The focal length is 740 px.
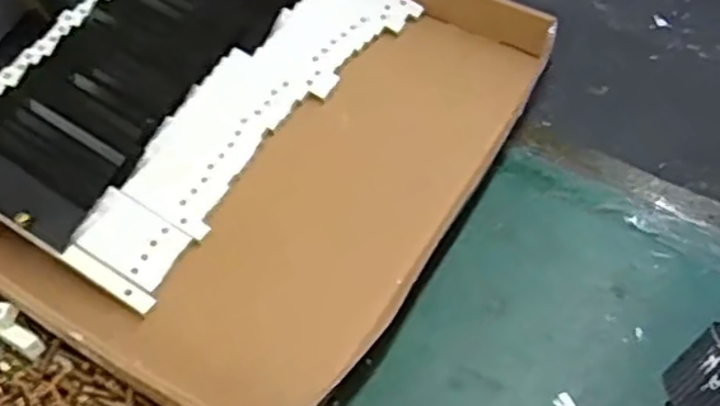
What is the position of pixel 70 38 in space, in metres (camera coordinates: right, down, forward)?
(-0.241, -0.139, 0.637)

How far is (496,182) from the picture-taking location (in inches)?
22.60

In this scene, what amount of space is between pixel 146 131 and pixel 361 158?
0.170 metres

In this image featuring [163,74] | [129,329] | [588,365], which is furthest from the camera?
[163,74]

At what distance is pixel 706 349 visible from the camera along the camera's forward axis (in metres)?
0.226

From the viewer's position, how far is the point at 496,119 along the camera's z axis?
1.853 ft

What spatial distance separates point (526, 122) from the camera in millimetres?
603

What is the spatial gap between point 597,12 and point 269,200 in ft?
1.170

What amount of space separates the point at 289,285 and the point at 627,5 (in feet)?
1.345

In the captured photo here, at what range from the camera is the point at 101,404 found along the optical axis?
1.666 feet

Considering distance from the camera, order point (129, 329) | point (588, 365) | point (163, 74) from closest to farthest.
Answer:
1. point (588, 365)
2. point (129, 329)
3. point (163, 74)

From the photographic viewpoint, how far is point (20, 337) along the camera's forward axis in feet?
1.741

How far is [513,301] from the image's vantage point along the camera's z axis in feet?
1.732

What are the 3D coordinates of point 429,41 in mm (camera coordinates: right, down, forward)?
(63, -146, 657)

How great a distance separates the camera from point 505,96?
0.572 metres

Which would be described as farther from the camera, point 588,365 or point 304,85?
point 304,85

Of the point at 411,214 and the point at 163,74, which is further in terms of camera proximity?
the point at 163,74

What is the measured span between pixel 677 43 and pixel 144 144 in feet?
1.539

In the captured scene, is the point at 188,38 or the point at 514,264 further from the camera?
the point at 188,38

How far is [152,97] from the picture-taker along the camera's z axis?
619 mm

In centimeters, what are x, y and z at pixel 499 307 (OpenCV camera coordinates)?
(10.0, 7.4, 52.6)

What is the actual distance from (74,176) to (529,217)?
342 millimetres

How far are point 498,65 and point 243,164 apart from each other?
0.223 m
